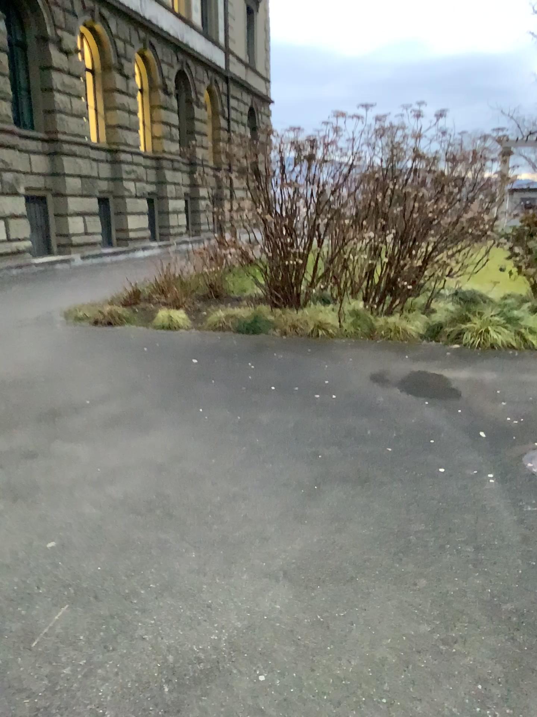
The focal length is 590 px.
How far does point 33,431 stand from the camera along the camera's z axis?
4.04m

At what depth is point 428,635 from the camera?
7.17 feet

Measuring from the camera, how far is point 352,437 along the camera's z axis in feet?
13.5

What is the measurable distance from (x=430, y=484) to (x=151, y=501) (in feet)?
5.17

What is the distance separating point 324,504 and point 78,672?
60.5 inches

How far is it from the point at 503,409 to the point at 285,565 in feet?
8.89

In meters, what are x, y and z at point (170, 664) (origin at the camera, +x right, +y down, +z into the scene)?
(-0.33, 1.07, 2.02)

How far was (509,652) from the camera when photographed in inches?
83.0

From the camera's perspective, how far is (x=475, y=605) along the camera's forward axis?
7.73 feet

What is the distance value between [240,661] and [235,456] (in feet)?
5.78

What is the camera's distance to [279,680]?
6.41 ft

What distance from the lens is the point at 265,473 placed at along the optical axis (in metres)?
3.53

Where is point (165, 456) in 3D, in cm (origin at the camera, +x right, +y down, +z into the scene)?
(-64, 66, 370)

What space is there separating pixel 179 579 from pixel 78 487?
3.43ft

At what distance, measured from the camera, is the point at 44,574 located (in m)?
2.49

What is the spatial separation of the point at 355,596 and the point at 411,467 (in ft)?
4.48

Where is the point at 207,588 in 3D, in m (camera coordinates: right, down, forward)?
(-0.25, 0.98, 2.44)

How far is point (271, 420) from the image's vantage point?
437cm
